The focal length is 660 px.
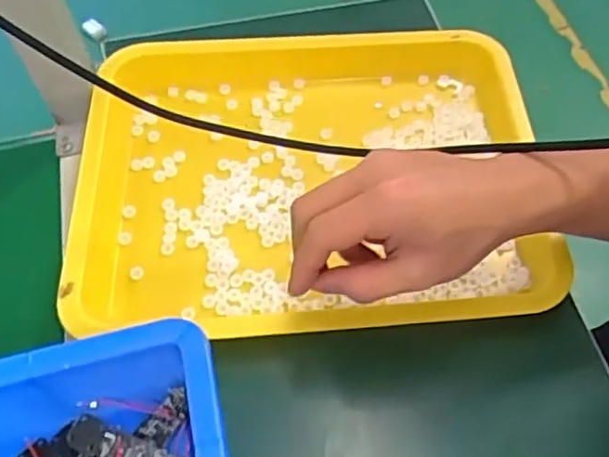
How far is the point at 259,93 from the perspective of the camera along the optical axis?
55.0 cm

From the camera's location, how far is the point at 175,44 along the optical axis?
0.546 m

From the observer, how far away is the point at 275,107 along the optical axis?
21.43 inches

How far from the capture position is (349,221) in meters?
0.321

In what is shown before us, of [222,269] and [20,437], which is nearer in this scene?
[20,437]

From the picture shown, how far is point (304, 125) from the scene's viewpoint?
20.88 inches

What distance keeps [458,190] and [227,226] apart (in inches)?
7.98

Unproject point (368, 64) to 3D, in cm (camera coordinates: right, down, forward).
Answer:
(5.4, -13.8, 55.1)

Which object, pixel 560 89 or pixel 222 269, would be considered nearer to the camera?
pixel 222 269

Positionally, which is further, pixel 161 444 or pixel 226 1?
pixel 226 1

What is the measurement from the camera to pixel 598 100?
160.8 cm

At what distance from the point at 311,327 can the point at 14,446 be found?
18.3 centimetres

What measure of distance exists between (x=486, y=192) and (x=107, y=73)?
13.42 inches

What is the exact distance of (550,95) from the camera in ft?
5.384

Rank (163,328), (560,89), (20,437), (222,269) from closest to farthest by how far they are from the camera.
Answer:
(163,328)
(20,437)
(222,269)
(560,89)

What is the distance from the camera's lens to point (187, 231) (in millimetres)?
480

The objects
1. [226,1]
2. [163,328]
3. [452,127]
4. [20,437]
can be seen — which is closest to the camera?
[163,328]

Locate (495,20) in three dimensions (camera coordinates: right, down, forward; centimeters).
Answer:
(58.1, -63.3, 195.4)

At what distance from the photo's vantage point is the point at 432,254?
12.82 inches

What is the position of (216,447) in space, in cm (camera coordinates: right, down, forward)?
(-4.2, 10.7, 33.0)

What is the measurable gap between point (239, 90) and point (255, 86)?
0.044ft

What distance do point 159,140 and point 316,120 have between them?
0.124 metres
